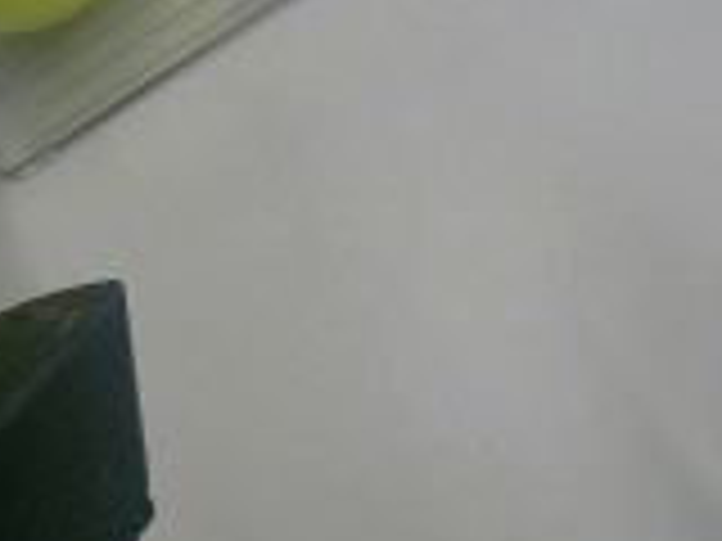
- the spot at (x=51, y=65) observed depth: 27.2 centimetres
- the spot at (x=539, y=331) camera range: 19.3 centimetres
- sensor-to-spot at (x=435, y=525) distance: 18.2 centimetres
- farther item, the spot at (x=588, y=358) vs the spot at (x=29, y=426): the spot at (x=588, y=358)
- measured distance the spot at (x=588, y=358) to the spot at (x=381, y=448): 4.4 centimetres
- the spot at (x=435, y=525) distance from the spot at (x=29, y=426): 11.7 centimetres
